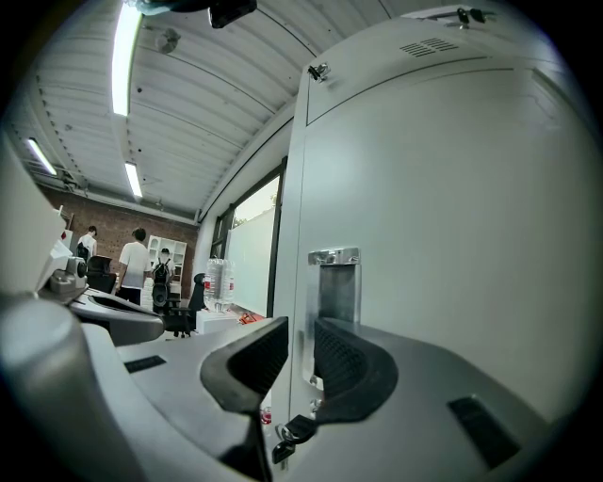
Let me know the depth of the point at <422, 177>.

about 6 centimeters

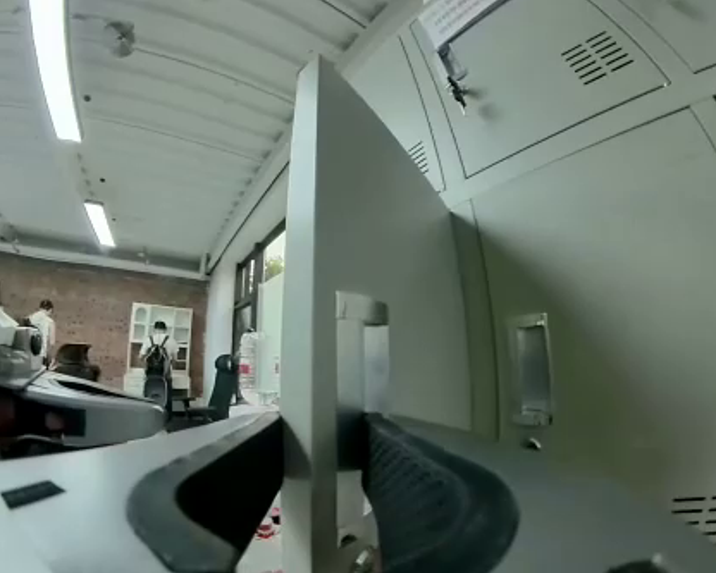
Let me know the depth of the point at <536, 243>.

about 24 centimeters

